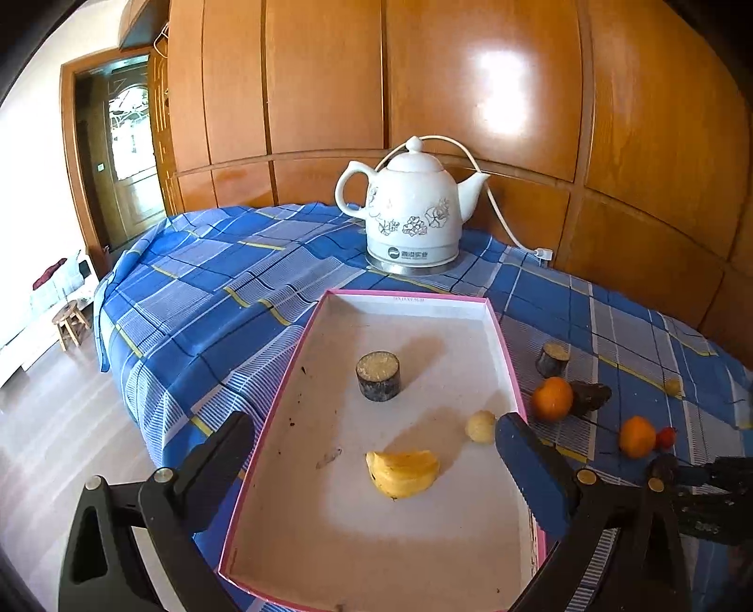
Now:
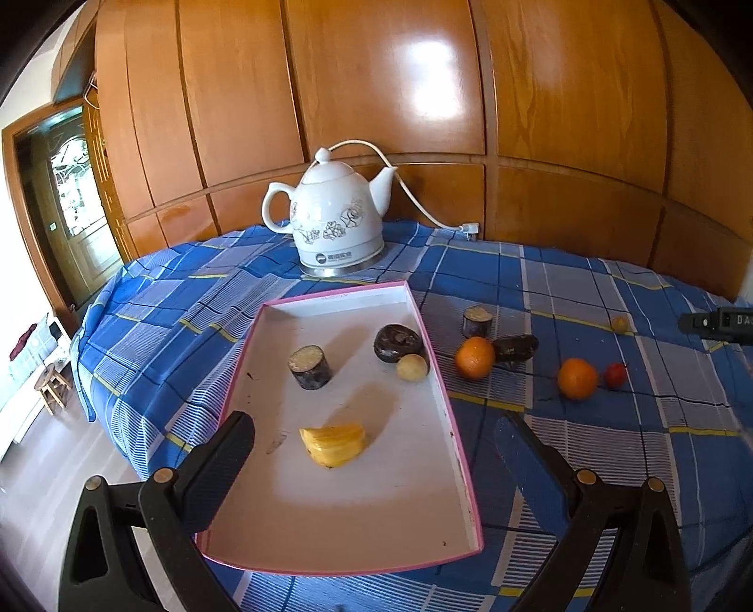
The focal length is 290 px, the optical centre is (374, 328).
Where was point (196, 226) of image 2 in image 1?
[251, 191]
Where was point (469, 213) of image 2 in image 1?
[544, 237]
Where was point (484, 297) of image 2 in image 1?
[556, 332]
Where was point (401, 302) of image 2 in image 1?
[476, 320]
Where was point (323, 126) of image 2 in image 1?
[409, 115]
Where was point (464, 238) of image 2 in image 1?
[536, 262]
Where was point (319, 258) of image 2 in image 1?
[391, 252]
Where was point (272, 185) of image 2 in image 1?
[352, 163]
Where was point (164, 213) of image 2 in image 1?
[219, 173]
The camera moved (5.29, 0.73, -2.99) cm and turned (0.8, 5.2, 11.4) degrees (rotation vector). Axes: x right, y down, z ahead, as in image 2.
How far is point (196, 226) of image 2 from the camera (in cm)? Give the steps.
In image 1: (251, 191)
Lens distortion: too large to triangulate
Estimated depth ≈ 80.0 cm
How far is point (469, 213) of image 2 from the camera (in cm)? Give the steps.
In image 1: (544, 237)
Lens distortion: too large to triangulate
Estimated depth ≈ 51.4 cm
